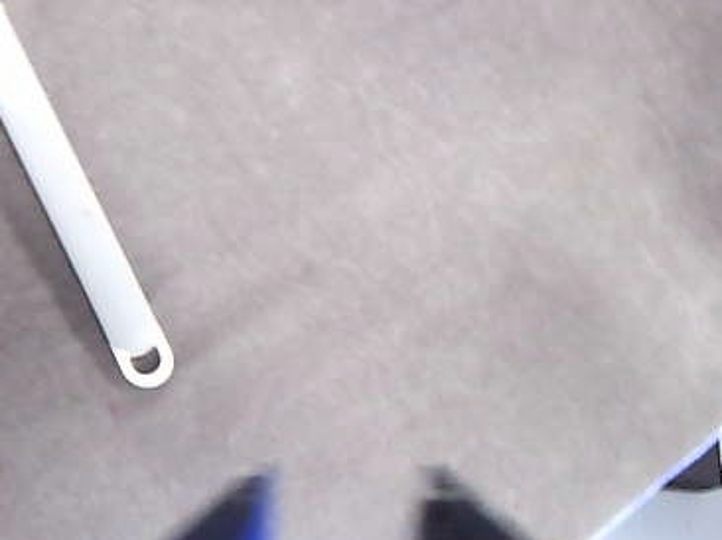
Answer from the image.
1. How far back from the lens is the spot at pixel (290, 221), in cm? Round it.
37 cm
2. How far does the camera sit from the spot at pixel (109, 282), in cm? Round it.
33 cm
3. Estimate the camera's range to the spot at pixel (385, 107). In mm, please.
408 mm
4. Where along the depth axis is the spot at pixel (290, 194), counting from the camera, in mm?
379 mm
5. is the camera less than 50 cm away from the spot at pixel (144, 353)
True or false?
true
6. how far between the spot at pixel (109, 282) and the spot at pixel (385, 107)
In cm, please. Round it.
15 cm
